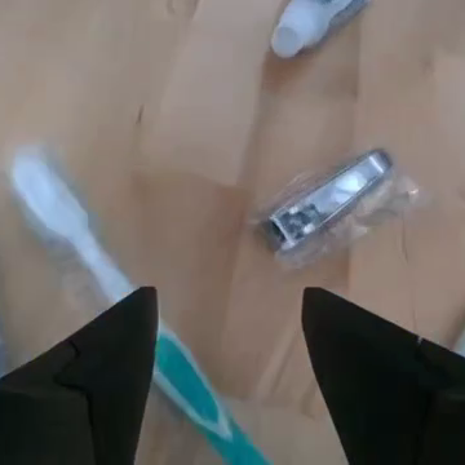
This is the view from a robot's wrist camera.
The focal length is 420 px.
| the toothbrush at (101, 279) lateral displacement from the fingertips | Left by 3.9 centimetres. |
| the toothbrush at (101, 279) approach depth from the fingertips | 1.9 centimetres. |
